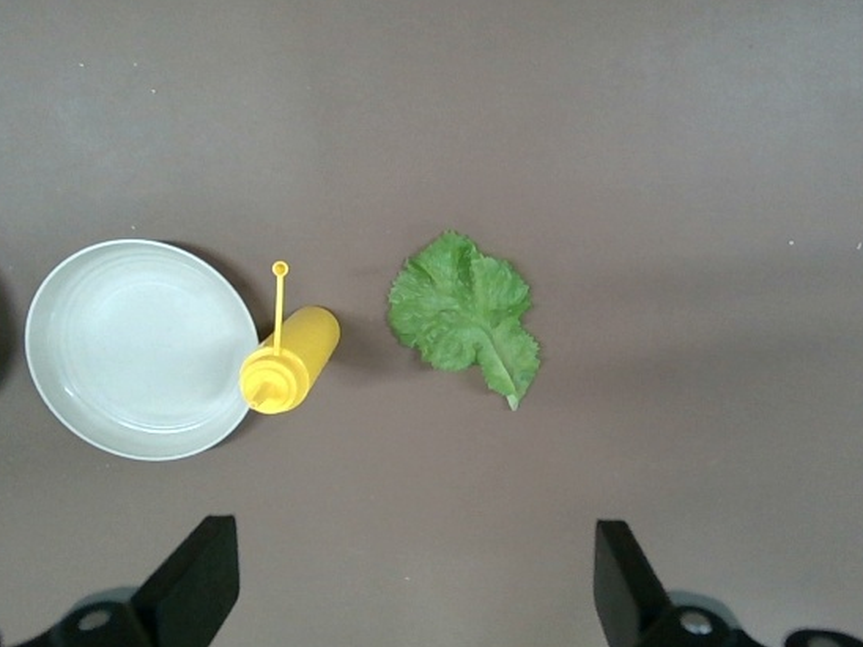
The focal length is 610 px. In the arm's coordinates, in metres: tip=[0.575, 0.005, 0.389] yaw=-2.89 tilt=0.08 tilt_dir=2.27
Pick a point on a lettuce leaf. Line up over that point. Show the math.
Lettuce leaf: at (460, 301)
Spot straight below the gripper: (430, 300)
Error right in the picture ≈ 0.026 m
Error up in the picture ≈ -0.002 m
Picture right, in the arm's axes = (cos(yaw), sin(yaw)) = (cos(-2.89), sin(-2.89)) = (-0.969, -0.249)
Picture up, in the arm's axes = (-sin(yaw), cos(yaw)) = (0.249, -0.969)
Move = error right × picture right + error up × picture up = 0.026 × (-0.969, -0.249) + (-0.002) × (0.249, -0.969) = (-0.026, -0.005) m
Goal = tip + move = (0.575, 0.005) + (-0.026, -0.005) = (0.549, 0.000) m
Distance to move = √((-0.026)² + (-0.005)²) = 0.026 m
Lined up before moving (within 0.02 m)? 0.026 ≥ 0.02, so no
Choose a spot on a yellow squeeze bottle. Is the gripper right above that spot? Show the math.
Yellow squeeze bottle: at (281, 372)
Spot straight below the gripper: (430, 300)
Error right in the picture ≈ -0.098 m
Error up in the picture ≈ -0.023 m
Picture right, in the arm's axes = (cos(yaw), sin(yaw)) = (cos(-2.89), sin(-2.89)) = (-0.969, -0.249)
Picture up, in the arm's axes = (-sin(yaw), cos(yaw)) = (0.249, -0.969)
Move = error right × picture right + error up × picture up = -0.098 × (-0.969, -0.249) + (-0.023) × (0.249, -0.969) = (0.089, 0.047) m
Goal = tip + move = (0.575, 0.005) + (0.089, 0.047) = (0.664, 0.052) m
Distance to move = √(0.089² + 0.047²) = 0.101 m
Lined up (within 0.02 m)? 0.101 ≥ 0.02, so no
